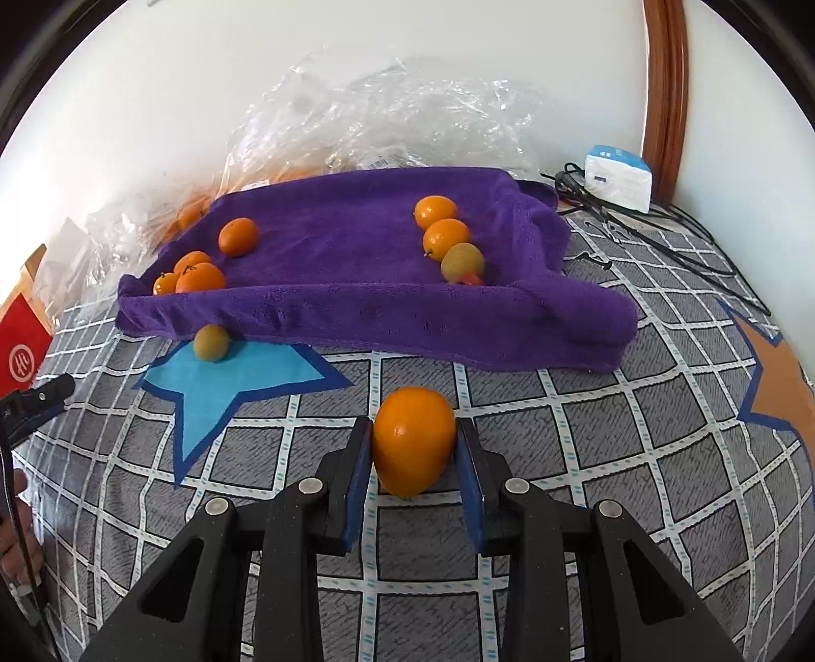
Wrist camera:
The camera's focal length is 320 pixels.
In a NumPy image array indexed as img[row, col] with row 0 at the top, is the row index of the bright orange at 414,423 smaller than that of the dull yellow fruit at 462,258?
No.
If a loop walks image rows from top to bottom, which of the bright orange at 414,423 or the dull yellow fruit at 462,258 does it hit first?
The dull yellow fruit.
